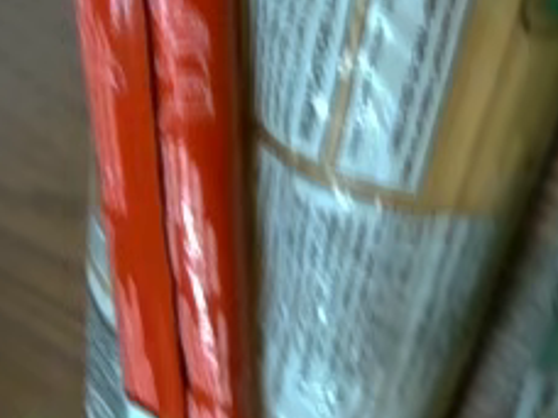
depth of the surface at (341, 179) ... 109 mm.
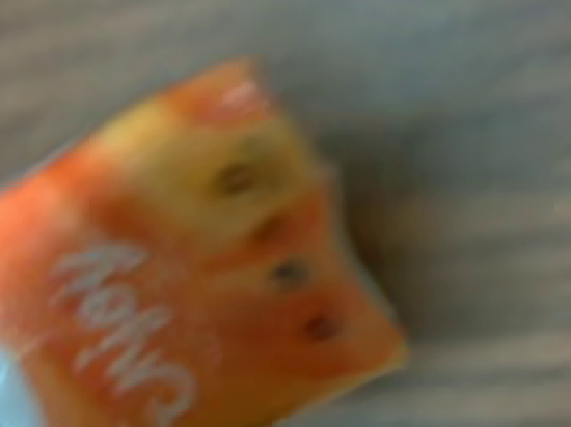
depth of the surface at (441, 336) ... 118 mm.
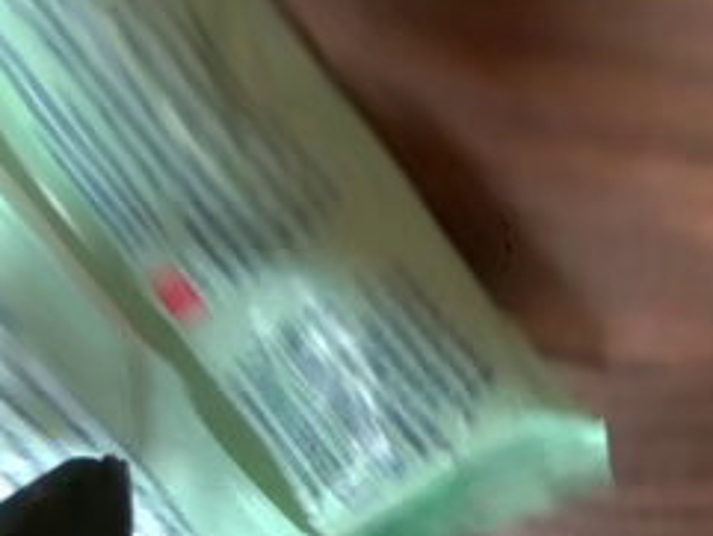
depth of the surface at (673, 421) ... 127 mm.
